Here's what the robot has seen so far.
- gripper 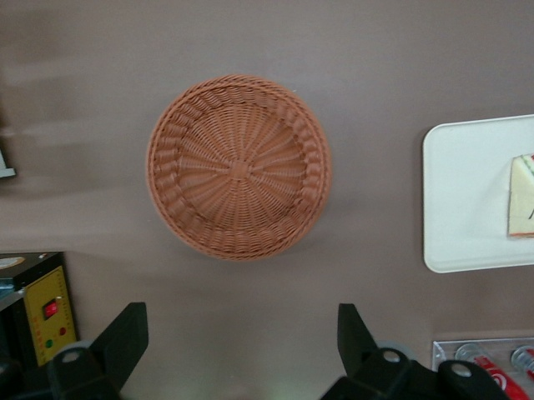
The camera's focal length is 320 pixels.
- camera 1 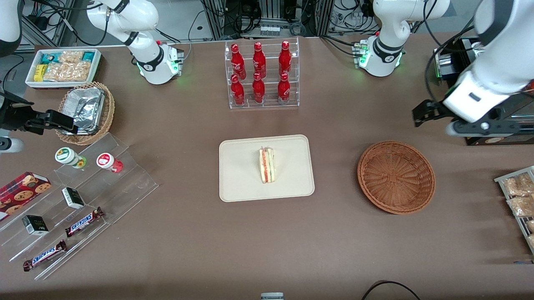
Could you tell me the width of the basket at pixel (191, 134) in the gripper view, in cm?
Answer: 28.7 cm
